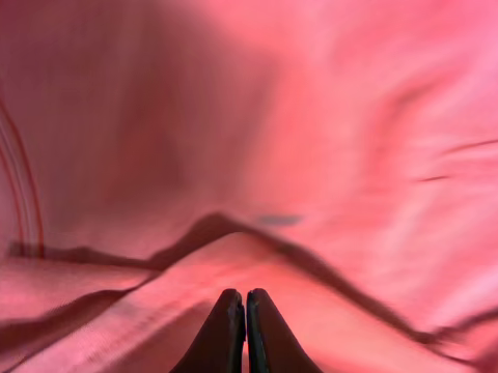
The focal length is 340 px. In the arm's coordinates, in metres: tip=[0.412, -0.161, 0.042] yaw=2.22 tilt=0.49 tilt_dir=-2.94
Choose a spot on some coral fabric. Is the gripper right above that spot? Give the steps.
Coral fabric: at (342, 128)
Going straight down, the gripper lands at: (218, 265)
Offset right in the image ≈ 0.055 m
Offset up in the image ≈ 0.060 m
Image right, in the arm's axes = (cos(yaw), sin(yaw)) = (cos(2.22), sin(2.22)) = (-0.605, 0.797)
Image up, in the arm's axes = (-sin(yaw), cos(yaw)) = (-0.797, -0.605)
Move = offset right * image right + offset up * image up = 0.055 * (-0.605, 0.797) + 0.060 * (-0.797, -0.605) = (-0.081, 0.008) m
Target = tip + move = (0.412, -0.161) + (-0.081, 0.008) = (0.331, -0.153) m
Distance to move = sqrt((-0.081)^2 + 0.008^2) = 0.081 m
Lined up (within 0.02 m)? 0.081 >= 0.02, so no
